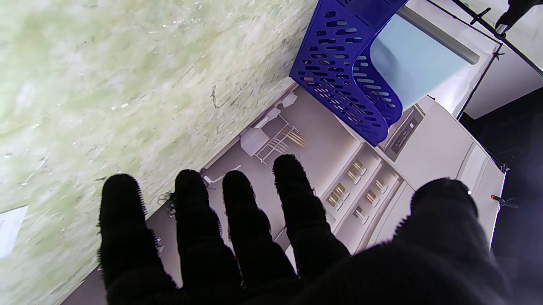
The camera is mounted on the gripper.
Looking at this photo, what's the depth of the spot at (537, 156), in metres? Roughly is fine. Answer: 2.87
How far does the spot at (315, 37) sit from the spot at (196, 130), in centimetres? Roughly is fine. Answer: 32
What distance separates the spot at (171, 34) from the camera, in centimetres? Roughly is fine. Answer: 20
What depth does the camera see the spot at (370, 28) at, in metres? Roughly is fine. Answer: 0.41
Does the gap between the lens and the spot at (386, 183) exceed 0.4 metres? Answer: Yes
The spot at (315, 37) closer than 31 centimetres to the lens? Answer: No
